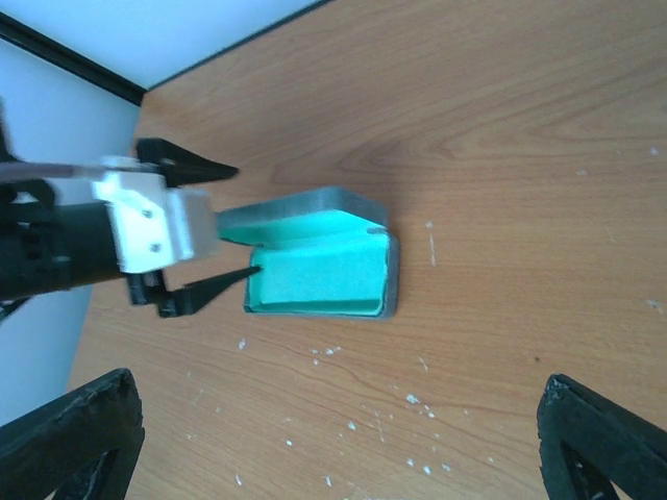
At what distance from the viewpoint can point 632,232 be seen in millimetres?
221

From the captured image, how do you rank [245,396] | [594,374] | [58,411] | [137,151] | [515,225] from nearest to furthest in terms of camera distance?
[58,411]
[594,374]
[515,225]
[137,151]
[245,396]

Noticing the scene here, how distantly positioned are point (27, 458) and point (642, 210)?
0.897 ft

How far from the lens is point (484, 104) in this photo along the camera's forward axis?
297 mm

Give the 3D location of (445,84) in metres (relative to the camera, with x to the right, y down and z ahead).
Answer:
(0.090, -0.130, 0.324)

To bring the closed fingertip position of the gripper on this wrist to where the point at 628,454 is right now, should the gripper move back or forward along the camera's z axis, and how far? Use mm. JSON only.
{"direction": "back", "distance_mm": 29}

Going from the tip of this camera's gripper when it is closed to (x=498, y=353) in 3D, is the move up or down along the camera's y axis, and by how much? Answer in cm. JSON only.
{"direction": "down", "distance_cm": 3.3}

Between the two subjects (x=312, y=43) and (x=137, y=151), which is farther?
(x=312, y=43)

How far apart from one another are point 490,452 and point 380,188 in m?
0.206

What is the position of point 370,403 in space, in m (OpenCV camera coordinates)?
(0.027, 0.114, 0.298)

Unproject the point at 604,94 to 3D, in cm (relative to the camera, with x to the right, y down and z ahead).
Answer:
(16.6, -9.4, 24.7)

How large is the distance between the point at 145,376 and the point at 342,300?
325 millimetres

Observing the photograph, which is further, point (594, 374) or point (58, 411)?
point (594, 374)

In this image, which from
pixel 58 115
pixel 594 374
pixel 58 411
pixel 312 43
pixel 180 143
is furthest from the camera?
pixel 58 115

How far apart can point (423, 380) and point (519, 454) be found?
0.231 feet

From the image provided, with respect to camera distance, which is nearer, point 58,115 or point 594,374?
point 594,374

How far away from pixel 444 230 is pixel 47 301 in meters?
0.705

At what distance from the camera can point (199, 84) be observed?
24.00 inches

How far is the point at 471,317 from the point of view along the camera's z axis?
0.874 feet

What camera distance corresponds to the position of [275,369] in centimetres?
36.8

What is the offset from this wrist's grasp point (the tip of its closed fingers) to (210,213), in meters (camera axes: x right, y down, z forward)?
(-0.076, -0.054, 0.151)

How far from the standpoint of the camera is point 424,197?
31.2cm

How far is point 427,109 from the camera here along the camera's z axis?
329mm

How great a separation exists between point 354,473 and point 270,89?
411 millimetres

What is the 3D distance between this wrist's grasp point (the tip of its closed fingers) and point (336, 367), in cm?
23.9

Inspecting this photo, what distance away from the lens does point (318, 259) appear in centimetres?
35.7

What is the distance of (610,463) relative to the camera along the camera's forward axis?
0.071 metres
